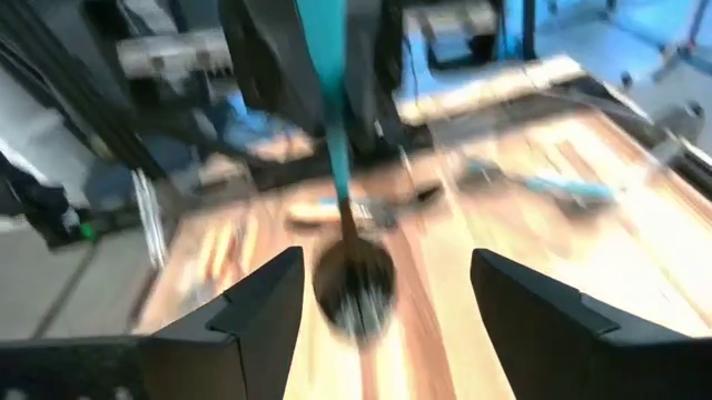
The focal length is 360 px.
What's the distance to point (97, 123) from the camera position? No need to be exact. The camera is 52 cm from point (97, 123).
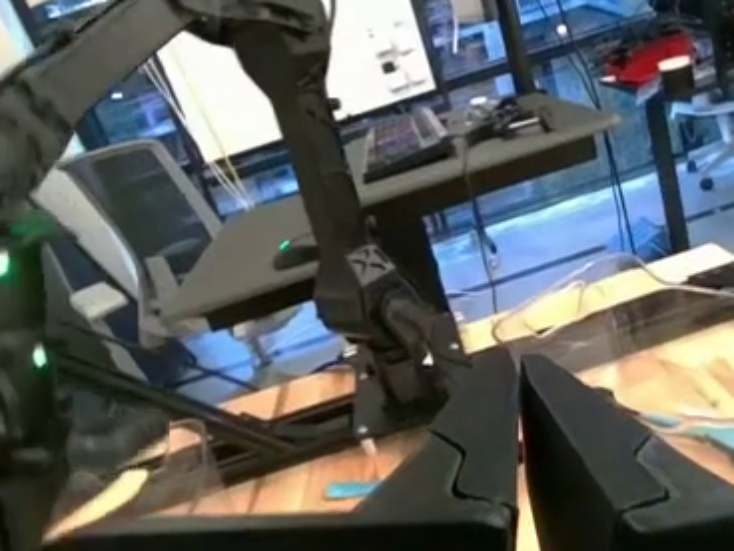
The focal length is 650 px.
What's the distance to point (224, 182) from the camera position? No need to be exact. The camera is 335 cm from point (224, 182).
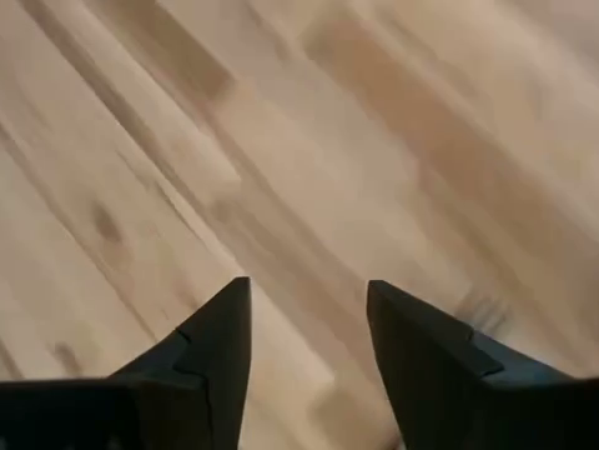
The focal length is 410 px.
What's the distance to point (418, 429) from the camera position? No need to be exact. The camera is 8 cm from point (418, 429).
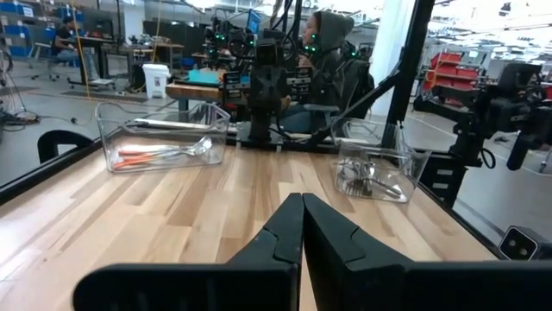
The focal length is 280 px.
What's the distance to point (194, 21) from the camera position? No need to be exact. The camera is 484 cm from point (194, 21).
